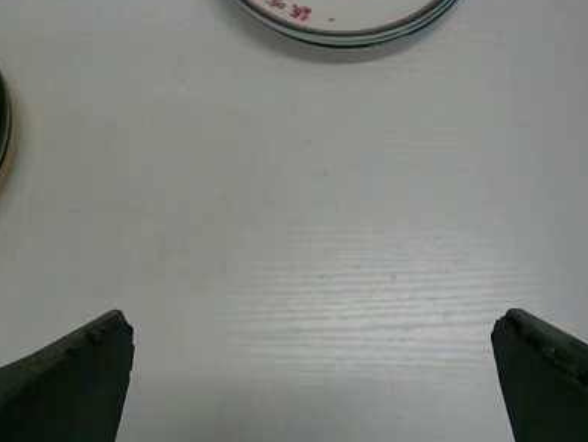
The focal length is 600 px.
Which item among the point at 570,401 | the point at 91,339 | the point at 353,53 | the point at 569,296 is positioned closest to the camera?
the point at 570,401

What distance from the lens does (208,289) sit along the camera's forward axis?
35.3 centimetres

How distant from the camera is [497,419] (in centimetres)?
33.3

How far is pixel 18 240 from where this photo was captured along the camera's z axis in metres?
0.36

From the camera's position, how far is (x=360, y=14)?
36.9cm

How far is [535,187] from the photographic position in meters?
0.36

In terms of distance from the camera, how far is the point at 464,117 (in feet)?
1.22

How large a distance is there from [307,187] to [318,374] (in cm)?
11.1

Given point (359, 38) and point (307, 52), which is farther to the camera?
point (307, 52)

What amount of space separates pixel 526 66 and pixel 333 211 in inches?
6.25

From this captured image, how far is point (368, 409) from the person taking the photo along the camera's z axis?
0.34m

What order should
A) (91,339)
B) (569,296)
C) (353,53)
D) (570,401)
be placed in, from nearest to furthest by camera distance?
(570,401) < (91,339) < (569,296) < (353,53)

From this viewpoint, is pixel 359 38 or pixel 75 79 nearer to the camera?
pixel 359 38

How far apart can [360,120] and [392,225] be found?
0.07 meters

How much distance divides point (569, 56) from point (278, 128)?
19.5cm

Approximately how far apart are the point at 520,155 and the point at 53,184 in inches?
11.33

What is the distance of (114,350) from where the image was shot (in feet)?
0.45

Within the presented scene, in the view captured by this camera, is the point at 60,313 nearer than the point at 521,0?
Yes

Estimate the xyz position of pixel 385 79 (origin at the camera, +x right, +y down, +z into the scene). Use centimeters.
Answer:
(5.8, -9.0, 38.0)

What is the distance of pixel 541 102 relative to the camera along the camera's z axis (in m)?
0.37

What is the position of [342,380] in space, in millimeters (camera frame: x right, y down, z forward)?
(28, 91, 340)

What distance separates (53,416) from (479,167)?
311 mm

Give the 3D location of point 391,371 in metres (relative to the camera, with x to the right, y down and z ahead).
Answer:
(0.056, 0.087, 0.341)
